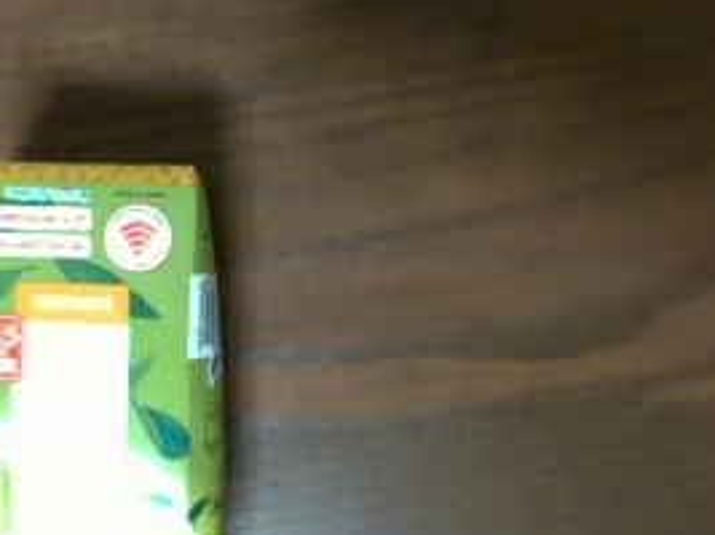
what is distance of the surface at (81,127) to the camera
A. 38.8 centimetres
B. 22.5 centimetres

B

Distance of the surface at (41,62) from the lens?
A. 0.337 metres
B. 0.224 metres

B

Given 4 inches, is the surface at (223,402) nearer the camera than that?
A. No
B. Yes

A

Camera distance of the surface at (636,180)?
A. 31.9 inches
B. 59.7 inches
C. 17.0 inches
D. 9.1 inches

D

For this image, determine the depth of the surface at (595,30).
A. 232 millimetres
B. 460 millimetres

A

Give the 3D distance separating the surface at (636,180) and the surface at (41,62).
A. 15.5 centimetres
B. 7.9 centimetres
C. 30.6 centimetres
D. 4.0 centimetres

A

